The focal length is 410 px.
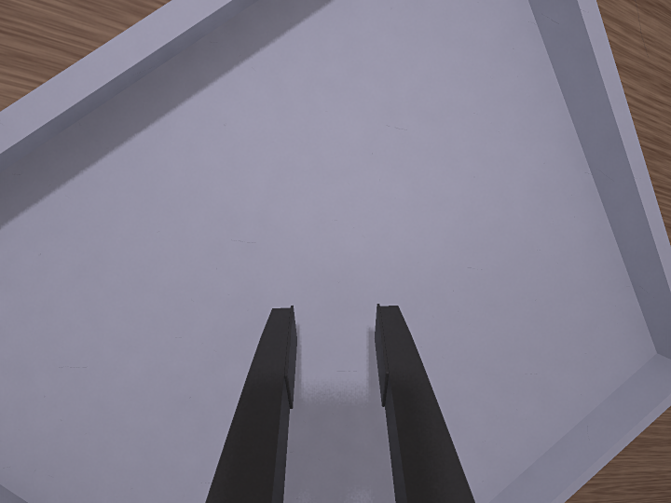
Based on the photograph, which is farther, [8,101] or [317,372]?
[317,372]

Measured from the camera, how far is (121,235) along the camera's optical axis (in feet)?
0.392

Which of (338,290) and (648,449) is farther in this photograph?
(648,449)

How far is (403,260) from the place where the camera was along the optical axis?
0.150 meters

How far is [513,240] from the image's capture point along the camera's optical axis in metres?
0.163

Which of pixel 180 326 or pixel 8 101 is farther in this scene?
pixel 180 326

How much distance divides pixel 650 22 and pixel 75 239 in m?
0.220

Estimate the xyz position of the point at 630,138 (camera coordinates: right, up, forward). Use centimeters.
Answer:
(10.5, 4.0, 14.6)

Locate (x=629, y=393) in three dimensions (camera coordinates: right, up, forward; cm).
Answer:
(14.3, -6.9, 19.9)

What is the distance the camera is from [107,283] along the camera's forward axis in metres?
0.121

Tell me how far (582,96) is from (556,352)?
0.109 metres

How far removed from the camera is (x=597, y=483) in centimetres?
22.4

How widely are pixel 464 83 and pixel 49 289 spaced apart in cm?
14.5

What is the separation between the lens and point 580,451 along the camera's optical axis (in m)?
0.191

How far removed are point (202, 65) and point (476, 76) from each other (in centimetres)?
9.0

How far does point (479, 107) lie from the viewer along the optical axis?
14.5 cm

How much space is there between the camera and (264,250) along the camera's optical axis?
13.3cm

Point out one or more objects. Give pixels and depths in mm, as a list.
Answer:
- tray (331, 219): 138 mm
